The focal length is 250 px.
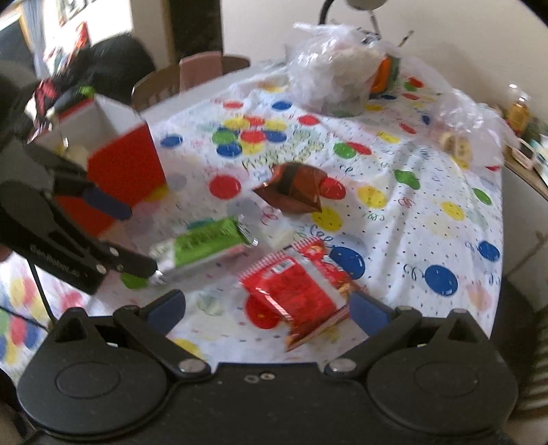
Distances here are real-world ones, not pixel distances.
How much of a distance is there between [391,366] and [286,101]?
571 mm

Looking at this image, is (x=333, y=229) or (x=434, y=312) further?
(x=333, y=229)

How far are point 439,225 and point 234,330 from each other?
0.309m

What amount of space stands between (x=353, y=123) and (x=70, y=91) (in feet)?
6.089

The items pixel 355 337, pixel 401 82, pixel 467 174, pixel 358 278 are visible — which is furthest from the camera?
pixel 401 82

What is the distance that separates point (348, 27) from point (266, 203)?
1.343 ft

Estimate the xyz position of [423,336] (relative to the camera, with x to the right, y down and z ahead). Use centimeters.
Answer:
(5.4, 3.6, 7.2)

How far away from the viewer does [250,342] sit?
0.740ft

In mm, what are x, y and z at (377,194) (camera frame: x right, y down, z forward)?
(158, -54, 342)

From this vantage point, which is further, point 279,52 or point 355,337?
point 279,52

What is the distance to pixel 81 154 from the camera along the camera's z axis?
36.9cm

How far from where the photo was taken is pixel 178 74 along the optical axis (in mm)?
729

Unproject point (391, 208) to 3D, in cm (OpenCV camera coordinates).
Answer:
(17.1, -3.4, 32.5)

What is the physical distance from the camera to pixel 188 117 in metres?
0.486

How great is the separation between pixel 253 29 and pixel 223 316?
1206 millimetres

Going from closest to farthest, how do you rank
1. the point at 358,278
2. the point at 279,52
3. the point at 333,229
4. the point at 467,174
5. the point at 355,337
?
the point at 355,337 → the point at 358,278 → the point at 333,229 → the point at 467,174 → the point at 279,52

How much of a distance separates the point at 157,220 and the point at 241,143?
7.77 inches

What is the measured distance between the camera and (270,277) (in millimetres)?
245

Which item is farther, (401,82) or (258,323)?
(401,82)

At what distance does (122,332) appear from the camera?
72mm

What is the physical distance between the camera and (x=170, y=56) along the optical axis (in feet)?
5.667

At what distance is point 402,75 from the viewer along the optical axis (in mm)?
606

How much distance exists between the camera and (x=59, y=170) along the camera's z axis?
15.4 centimetres
